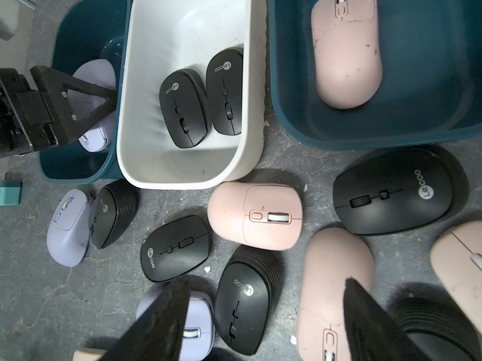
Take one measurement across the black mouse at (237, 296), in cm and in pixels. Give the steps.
Real size: about 5.8 cm
Endpoints: (217, 290), (275, 307)
Size in the image = sqrt((275 - 217)^2 + (307 - 290)^2) = 60 px
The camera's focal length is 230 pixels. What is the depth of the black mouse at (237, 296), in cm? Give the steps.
Depth = focal length * real size / size in the image = 230 * 5.8 / 60 = 22.2 cm
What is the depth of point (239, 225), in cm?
21.4
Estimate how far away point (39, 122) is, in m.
0.201
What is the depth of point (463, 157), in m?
0.183
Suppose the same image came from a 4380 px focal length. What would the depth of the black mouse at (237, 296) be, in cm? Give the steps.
Depth = focal length * real size / size in the image = 4380 * 5.8 / 60 = 423.4 cm
